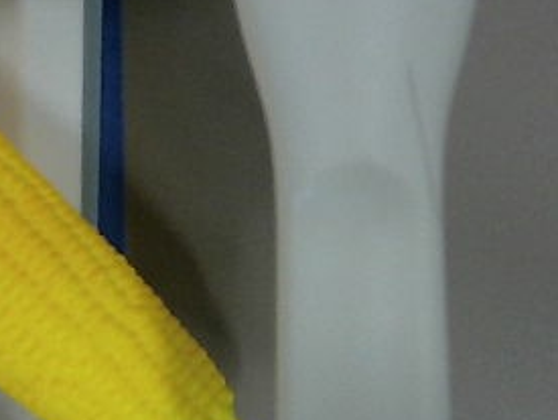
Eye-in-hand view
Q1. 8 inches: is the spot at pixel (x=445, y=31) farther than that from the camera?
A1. no

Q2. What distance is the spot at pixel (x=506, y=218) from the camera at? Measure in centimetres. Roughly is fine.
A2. 28 centimetres.

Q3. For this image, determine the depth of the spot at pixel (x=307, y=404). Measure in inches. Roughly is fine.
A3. 4 inches from the camera.

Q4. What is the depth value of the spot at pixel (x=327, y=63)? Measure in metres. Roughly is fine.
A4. Maybe 0.12 metres.

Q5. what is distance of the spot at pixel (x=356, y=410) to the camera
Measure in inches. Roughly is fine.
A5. Roughly 4 inches.

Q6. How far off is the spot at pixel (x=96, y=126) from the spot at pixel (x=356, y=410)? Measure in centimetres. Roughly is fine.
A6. roughly 18 centimetres

